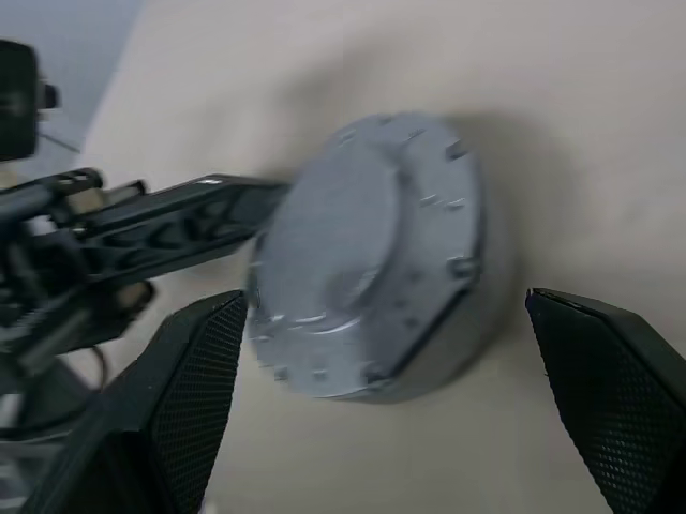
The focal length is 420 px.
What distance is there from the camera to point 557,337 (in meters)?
0.09

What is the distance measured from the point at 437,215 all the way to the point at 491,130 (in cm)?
6.0

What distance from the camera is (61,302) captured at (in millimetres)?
140

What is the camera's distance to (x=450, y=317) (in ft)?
0.32

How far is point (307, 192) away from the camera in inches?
5.43

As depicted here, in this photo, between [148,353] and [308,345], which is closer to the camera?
[148,353]

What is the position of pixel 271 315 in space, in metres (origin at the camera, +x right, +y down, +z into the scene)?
(-0.021, 0.018, 0.128)

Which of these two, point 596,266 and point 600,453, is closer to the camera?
point 600,453

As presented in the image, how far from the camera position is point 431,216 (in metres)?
0.10

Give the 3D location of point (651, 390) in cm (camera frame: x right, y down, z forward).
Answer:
(4.6, 2.0, 6.2)

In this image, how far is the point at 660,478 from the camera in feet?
0.20

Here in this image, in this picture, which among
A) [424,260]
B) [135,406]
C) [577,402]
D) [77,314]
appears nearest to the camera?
[135,406]

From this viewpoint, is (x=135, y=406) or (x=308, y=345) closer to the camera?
(x=135, y=406)

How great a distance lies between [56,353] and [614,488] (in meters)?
0.15

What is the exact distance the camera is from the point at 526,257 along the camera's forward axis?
0.12 m

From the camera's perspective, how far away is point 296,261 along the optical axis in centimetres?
12.8

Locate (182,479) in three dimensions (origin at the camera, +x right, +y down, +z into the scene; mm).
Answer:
(-24, 33, 63)

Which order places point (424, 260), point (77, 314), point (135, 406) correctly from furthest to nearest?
point (77, 314)
point (424, 260)
point (135, 406)

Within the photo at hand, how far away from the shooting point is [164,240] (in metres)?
0.15

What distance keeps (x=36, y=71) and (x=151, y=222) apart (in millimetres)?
72

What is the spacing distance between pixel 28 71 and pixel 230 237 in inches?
3.67

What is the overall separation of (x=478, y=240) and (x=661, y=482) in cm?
5.5

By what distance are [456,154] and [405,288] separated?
1.44 inches
